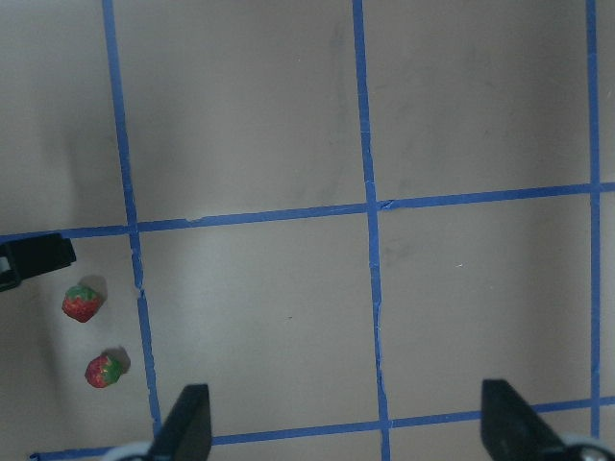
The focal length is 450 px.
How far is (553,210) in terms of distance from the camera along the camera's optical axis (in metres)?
0.465

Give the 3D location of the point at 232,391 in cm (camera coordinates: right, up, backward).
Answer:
(-8.1, -16.9, -47.3)

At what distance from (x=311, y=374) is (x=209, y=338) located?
0.374ft

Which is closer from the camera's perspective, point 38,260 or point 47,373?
point 38,260

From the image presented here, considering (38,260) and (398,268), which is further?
(398,268)

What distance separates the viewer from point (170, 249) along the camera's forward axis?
0.455 meters

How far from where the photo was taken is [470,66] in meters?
0.446

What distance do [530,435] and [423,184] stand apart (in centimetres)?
36.4

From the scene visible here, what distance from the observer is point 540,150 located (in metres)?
0.458

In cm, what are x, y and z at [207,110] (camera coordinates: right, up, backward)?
(-10.1, 12.0, -44.1)

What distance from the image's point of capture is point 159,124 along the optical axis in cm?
44.1

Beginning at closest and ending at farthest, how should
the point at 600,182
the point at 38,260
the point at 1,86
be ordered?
the point at 38,260
the point at 1,86
the point at 600,182

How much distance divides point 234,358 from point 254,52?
1.024 ft

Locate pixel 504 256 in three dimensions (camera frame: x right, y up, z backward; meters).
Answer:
(0.205, -0.026, -0.468)

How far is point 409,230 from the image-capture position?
462mm

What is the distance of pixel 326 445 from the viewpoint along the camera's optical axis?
1.587 feet

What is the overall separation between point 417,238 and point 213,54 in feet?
0.903

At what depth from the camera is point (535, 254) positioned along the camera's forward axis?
0.469 meters

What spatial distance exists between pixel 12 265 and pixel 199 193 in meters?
0.176

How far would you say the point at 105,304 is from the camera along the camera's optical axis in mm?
458

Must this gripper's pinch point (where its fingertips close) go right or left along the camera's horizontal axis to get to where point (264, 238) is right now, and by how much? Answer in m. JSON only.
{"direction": "left", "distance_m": 0.057}

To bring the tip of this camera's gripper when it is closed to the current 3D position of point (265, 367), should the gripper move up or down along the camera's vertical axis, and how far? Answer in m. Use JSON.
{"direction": "down", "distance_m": 0.085}

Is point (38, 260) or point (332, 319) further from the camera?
point (332, 319)

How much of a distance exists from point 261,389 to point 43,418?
0.232 m

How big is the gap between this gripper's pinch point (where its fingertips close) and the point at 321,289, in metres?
0.305

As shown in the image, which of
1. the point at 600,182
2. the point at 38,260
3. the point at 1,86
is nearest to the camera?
the point at 38,260

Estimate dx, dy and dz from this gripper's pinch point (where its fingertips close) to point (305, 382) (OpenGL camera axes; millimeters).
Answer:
(-16, -103, -315)
